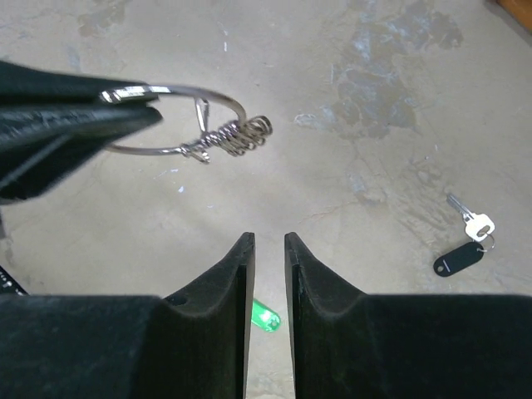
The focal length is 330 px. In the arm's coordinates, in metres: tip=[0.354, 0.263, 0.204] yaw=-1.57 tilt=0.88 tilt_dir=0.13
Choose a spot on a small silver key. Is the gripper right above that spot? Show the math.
Small silver key: pixel (479, 224)
Spot straight below the gripper: (300, 214)
Gap right in the picture ~ 0.170 m
Gap up in the picture ~ -0.009 m
Picture right, in the arm's axes = (cos(yaw), sin(yaw)) = (cos(-1.57), sin(-1.57)) = (0.001, -1.000)
Picture up, in the arm's axes = (-sin(yaw), cos(yaw)) = (1.000, 0.001)
Move = gap right * picture right + gap up * picture up = 0.170 * (0.001, -1.000) + (-0.009) * (1.000, 0.001) = (-0.009, -0.170) m
Target = tip + move = (0.354, 0.263) + (-0.009, -0.170) = (0.345, 0.093) m
Distance to move = sqrt((-0.009)**2 + (-0.170)**2) = 0.170 m
Lined up (within 0.02 m)? 0.170 >= 0.02, so no
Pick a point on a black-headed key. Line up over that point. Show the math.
Black-headed key: pixel (466, 255)
Spot straight below the gripper: (300, 214)
Gap right in the picture ~ 0.158 m
Gap up in the picture ~ -0.038 m
Picture right, in the arm's axes = (cos(yaw), sin(yaw)) = (cos(-1.57), sin(-1.57)) = (0.001, -1.000)
Picture up, in the arm's axes = (-sin(yaw), cos(yaw)) = (1.000, 0.001)
Move = gap right * picture right + gap up * picture up = 0.158 * (0.001, -1.000) + (-0.038) * (1.000, 0.001) = (-0.038, -0.158) m
Target = tip + move = (0.354, 0.263) + (-0.038, -0.158) = (0.316, 0.105) m
Distance to move = sqrt((-0.038)**2 + (-0.158)**2) = 0.163 m
Lined up before the move (within 0.02 m)? 0.163 >= 0.02, so no
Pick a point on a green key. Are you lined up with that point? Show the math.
Green key: pixel (264, 317)
Spot straight below the gripper: (300, 214)
Gap right in the picture ~ -0.039 m
Gap up in the picture ~ -0.110 m
Picture right, in the arm's axes = (cos(yaw), sin(yaw)) = (cos(-1.57), sin(-1.57)) = (0.001, -1.000)
Picture up, in the arm's axes = (-sin(yaw), cos(yaw)) = (1.000, 0.001)
Move = gap right * picture right + gap up * picture up = -0.039 * (0.001, -1.000) + (-0.110) * (1.000, 0.001) = (-0.110, 0.039) m
Target = tip + move = (0.354, 0.263) + (-0.110, 0.039) = (0.244, 0.302) m
Distance to move = sqrt((-0.110)**2 + 0.039**2) = 0.117 m
Lined up (within 0.02 m)? 0.117 >= 0.02, so no
